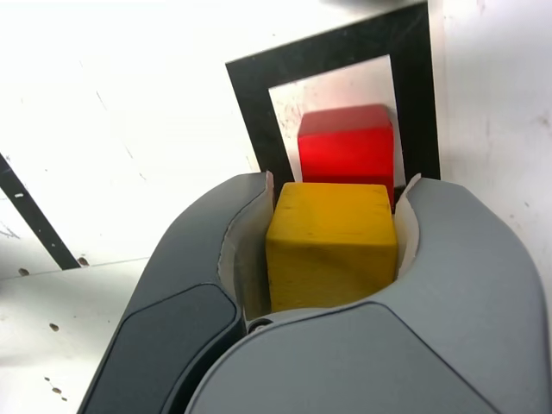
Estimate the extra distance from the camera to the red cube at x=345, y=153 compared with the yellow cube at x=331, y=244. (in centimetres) 3.9 centimeters
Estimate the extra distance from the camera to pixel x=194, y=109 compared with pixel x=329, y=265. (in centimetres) 7.9 centimeters
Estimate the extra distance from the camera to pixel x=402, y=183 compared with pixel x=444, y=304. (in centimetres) 12.8 centimeters
